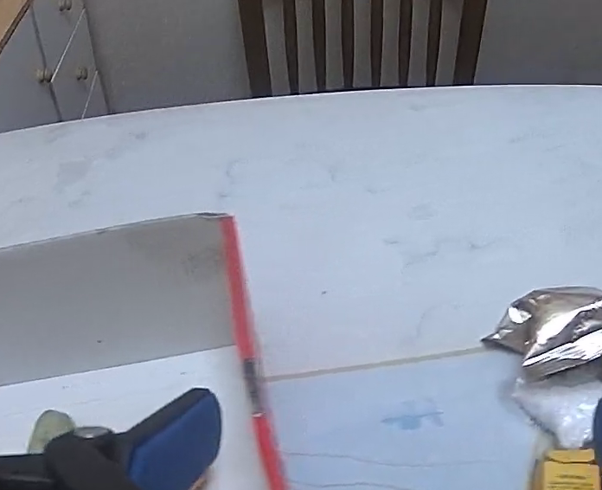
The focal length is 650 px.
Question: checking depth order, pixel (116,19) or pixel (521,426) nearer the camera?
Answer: Pixel (521,426).

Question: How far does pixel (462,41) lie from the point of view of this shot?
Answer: 44.0 inches.

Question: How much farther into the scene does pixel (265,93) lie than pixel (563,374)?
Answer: 32.8 inches.

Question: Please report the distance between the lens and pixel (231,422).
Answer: 14.4 inches.

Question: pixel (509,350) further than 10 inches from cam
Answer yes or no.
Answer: Yes.

